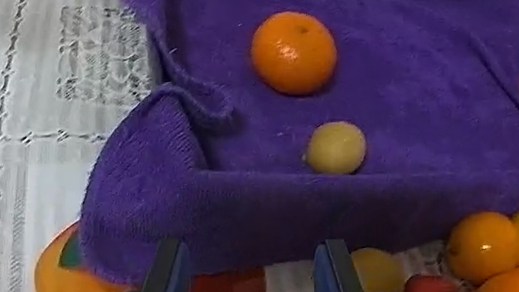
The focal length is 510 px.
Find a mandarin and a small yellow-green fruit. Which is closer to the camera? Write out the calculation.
Mandarin: at (293, 53), depth ≈ 23.1 cm
Small yellow-green fruit: at (335, 148), depth ≈ 20.6 cm
Comparison: 20.6 < 23.1
Answer: small yellow-green fruit
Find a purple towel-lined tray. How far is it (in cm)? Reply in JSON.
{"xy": [426, 213], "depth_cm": 19.3}
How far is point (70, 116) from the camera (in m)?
0.208
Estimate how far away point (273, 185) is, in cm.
16.6
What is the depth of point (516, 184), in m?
0.203
